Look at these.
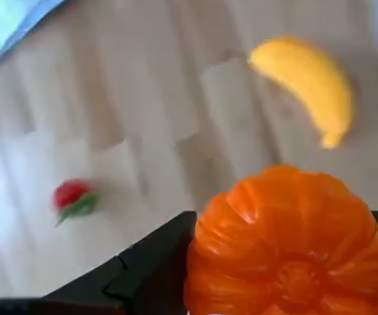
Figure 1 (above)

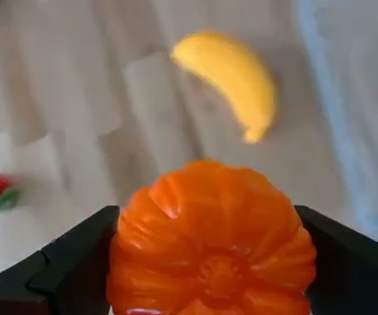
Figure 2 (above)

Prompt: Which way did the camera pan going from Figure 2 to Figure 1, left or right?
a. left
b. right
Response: a.

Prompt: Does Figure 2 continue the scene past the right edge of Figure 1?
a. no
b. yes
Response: b.

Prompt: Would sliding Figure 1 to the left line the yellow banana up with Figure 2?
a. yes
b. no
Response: a.

